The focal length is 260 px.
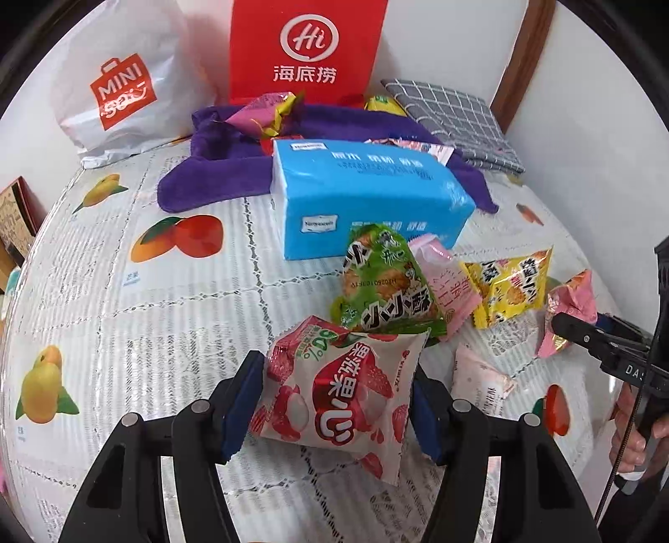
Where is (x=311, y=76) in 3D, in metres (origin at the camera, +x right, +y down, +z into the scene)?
(-0.028, -0.324, 0.290)

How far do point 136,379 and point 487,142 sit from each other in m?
0.684

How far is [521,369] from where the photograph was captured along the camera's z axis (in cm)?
15.5

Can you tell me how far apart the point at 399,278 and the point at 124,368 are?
6.79 inches

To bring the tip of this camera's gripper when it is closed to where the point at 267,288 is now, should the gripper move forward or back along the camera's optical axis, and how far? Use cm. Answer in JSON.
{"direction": "forward", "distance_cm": 3.6}

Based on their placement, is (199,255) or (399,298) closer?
(399,298)

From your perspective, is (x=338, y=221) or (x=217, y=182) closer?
(x=338, y=221)

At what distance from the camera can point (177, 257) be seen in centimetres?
16.8

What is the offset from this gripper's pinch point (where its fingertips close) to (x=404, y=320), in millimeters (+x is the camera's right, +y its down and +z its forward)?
(42, -18, 9)

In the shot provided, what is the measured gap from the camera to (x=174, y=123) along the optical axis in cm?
25.9

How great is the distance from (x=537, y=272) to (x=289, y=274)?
187mm

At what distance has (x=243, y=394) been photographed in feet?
0.270

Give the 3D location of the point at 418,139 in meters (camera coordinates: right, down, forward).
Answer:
(0.140, -0.237, 0.336)

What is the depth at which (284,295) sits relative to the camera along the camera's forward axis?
16.5 cm

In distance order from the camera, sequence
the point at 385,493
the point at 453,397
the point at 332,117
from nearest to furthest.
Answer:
the point at 385,493
the point at 453,397
the point at 332,117

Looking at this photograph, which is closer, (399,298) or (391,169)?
(399,298)

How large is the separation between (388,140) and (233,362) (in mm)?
306

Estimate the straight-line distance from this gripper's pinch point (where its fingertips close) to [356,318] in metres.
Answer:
0.028

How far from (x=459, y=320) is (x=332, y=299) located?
0.089 meters

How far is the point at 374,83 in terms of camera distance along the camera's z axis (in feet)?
1.314

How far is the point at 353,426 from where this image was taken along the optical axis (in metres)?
0.089

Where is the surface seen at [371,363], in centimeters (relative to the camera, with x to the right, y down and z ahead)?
(1.6, 2.8, 9.6)

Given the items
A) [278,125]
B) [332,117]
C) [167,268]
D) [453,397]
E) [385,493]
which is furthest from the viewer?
[332,117]

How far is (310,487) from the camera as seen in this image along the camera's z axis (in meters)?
0.101

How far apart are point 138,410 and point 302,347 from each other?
106 millimetres

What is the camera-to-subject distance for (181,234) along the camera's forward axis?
0.595 ft

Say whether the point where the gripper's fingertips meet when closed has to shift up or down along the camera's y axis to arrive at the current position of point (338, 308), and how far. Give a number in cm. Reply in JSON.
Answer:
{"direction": "up", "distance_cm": 2.3}
